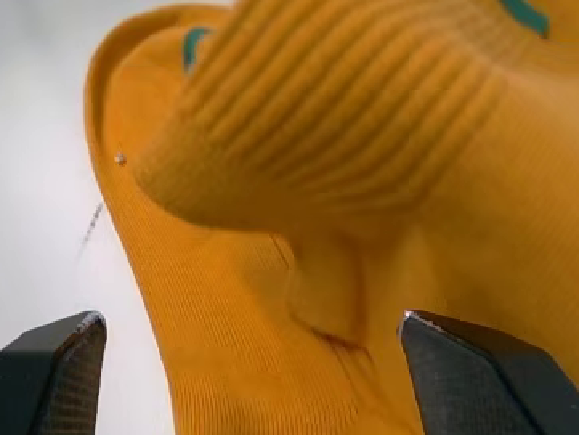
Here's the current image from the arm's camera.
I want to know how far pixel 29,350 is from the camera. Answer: Estimated at 7.4 centimetres.
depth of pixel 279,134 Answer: Approximately 8.7 centimetres.
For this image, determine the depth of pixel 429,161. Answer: It's 9.0 centimetres away.
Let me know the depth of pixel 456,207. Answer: Pixel 456,207 sits about 9.5 centimetres away.
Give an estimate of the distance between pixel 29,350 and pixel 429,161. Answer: It's about 5.9 centimetres.
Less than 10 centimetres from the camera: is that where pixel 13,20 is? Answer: No
